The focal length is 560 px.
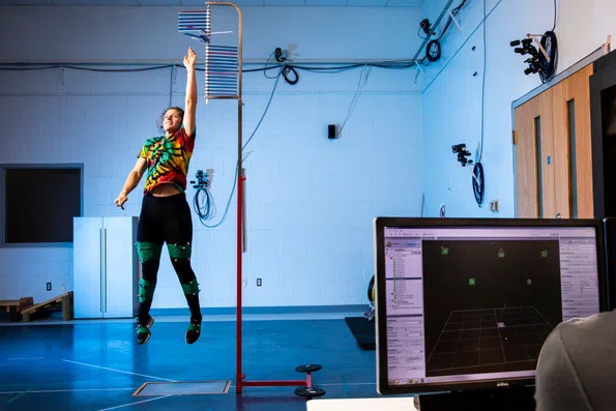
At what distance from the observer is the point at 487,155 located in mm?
5024

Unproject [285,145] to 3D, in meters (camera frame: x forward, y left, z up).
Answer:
(7.73, 0.31, 0.82)

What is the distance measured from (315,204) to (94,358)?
3.52 m

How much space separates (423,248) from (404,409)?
415 mm

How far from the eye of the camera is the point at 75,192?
26.1 ft

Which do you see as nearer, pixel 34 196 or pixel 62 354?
pixel 62 354

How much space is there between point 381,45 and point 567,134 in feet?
15.4

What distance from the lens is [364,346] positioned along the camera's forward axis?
5269 millimetres

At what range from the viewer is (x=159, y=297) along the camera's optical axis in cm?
768

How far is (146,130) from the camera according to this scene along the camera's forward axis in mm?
7757

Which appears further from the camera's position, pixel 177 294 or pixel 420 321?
pixel 177 294

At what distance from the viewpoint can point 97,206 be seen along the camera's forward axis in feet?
25.4

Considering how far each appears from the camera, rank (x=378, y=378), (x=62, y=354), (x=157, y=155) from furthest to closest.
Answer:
1. (x=62, y=354)
2. (x=157, y=155)
3. (x=378, y=378)

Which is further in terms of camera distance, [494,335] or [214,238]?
[214,238]

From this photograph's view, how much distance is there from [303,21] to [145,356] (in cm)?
492

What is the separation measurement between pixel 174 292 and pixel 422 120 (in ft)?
13.5

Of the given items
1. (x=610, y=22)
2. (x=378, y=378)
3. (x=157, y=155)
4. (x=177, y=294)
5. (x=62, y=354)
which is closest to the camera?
(x=378, y=378)

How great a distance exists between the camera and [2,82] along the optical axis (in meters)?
7.81

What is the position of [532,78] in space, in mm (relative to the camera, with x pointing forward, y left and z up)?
(4010, -1643, 932)

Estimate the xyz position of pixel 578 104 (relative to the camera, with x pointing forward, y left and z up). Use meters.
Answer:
(3.31, -1.64, 0.62)

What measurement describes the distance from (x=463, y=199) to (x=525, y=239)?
4.62 metres

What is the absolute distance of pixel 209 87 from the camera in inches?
144

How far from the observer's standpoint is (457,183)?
6.00 metres
